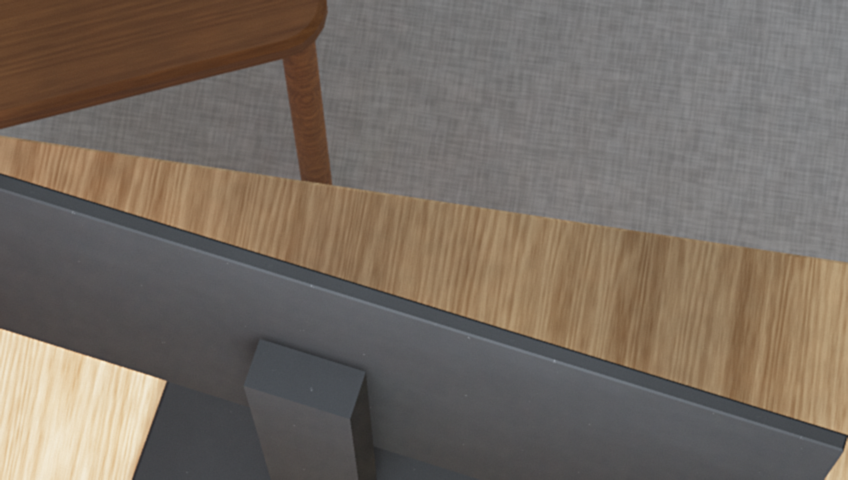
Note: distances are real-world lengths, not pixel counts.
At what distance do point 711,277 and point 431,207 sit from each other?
0.174m

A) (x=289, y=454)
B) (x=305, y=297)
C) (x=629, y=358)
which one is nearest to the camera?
(x=305, y=297)

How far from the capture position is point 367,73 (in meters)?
2.594

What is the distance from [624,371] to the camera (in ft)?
3.986

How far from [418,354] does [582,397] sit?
0.081 m

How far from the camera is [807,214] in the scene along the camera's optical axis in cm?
255.3

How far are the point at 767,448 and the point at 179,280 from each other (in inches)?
11.28

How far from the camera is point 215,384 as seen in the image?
1.499 meters

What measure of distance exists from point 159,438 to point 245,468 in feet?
0.177

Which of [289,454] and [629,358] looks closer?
[289,454]

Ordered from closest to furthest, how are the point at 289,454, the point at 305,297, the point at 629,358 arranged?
the point at 305,297, the point at 289,454, the point at 629,358

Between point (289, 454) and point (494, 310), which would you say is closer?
point (289, 454)

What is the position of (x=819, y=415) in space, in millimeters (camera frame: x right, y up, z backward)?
(235, -104, -1626)

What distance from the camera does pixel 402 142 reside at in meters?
2.575

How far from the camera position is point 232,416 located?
1.617 metres

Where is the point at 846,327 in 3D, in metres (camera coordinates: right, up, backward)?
(0.253, -0.052, -1.641)

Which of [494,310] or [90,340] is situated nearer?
[90,340]

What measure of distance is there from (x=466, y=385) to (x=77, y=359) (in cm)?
39.6

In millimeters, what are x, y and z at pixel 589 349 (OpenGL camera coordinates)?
(99, -65, -1638)

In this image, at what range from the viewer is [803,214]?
255.3 cm

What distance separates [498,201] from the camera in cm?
255.8

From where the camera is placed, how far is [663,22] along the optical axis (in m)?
2.607

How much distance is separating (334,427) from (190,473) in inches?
10.13
